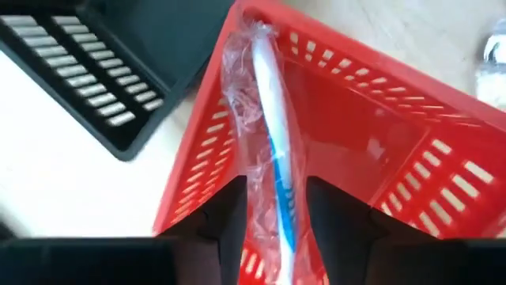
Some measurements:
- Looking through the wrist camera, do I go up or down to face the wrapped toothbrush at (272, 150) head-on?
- Up
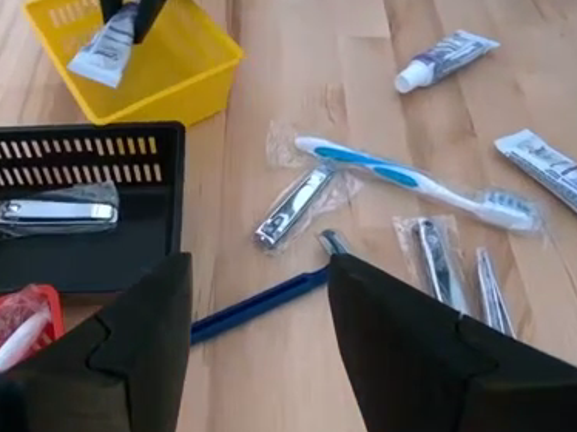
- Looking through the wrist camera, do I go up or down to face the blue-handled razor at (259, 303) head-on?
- Down
